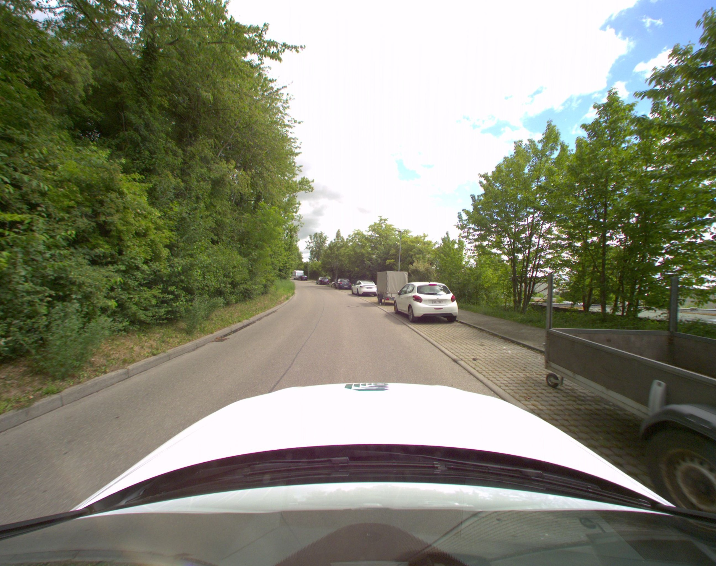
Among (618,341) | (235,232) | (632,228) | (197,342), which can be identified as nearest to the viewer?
(618,341)

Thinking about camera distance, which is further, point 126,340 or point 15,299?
point 126,340

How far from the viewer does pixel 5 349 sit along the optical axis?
3309 millimetres

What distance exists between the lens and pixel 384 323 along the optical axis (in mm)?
9786

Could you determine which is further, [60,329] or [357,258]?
[357,258]

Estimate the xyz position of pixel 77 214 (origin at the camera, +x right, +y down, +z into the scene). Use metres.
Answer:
(-4.85, -1.12, 4.55)

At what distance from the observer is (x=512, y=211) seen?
11238 mm

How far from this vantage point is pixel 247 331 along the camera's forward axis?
28.3 feet

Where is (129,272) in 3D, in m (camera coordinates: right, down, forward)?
(-4.81, -0.19, 5.53)

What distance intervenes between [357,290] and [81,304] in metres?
21.1

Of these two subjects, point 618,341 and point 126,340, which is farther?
point 126,340

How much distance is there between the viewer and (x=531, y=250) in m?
12.6

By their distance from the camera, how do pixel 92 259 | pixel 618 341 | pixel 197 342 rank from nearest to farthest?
pixel 618 341, pixel 92 259, pixel 197 342

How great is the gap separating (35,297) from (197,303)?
396 centimetres

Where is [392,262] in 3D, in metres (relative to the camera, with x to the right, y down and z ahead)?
(3.11, -1.95, 27.73)

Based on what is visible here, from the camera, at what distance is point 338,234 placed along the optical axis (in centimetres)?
4501

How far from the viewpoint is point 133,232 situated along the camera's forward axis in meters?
5.34

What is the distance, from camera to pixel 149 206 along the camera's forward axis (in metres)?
5.33

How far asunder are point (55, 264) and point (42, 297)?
30.4 inches

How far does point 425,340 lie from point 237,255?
7976mm

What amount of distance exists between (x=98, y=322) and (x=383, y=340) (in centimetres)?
564

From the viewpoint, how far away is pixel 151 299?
5.69 meters

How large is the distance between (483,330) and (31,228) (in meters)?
9.44
